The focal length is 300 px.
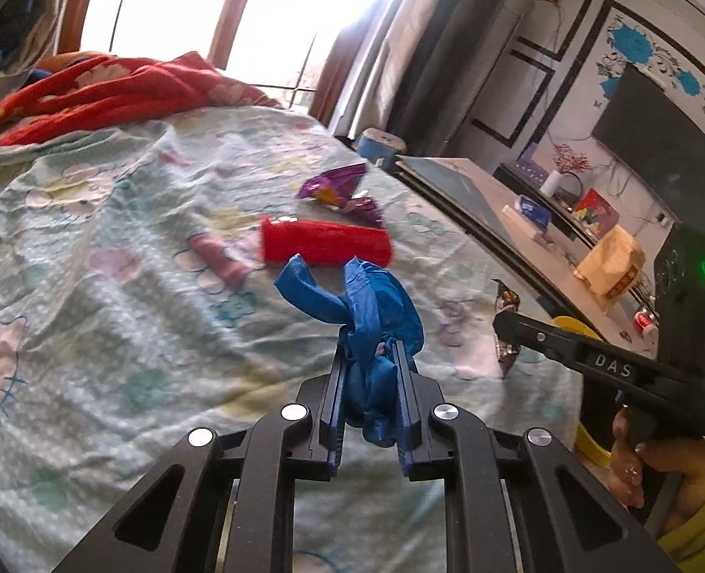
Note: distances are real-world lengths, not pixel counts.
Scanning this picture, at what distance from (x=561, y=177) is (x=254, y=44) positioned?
7.016ft

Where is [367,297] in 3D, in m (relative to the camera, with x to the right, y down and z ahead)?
(0.006, 0.004, 0.112)

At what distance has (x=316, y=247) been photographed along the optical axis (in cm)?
19.9

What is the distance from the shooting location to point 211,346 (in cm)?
14.1

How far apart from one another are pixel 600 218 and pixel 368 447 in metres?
2.460

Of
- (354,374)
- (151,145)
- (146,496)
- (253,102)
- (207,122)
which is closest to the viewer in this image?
(146,496)

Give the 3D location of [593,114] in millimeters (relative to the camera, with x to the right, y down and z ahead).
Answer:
(1776, -1286, 1445)

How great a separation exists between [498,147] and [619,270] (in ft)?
5.960

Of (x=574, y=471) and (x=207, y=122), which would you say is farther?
(x=207, y=122)

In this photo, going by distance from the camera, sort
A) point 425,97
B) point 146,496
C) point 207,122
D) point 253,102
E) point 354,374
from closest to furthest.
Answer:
point 146,496, point 354,374, point 207,122, point 253,102, point 425,97

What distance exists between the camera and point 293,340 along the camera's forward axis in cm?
16.1

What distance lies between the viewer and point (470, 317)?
0.233m

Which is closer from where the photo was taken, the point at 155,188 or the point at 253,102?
the point at 155,188

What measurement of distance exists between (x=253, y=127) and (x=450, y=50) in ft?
7.189

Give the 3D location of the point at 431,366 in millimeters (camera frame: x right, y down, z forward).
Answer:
(49, 50, 182)

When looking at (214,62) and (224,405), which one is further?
(214,62)

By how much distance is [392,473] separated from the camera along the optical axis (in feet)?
0.414

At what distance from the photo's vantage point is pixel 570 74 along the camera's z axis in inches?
56.37

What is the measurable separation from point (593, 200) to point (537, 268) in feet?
5.486

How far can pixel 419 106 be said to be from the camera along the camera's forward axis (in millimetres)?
1973

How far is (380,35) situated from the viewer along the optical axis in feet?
4.614

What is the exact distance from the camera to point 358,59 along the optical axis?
156.3 cm

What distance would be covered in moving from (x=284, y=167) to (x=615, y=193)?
7.960ft
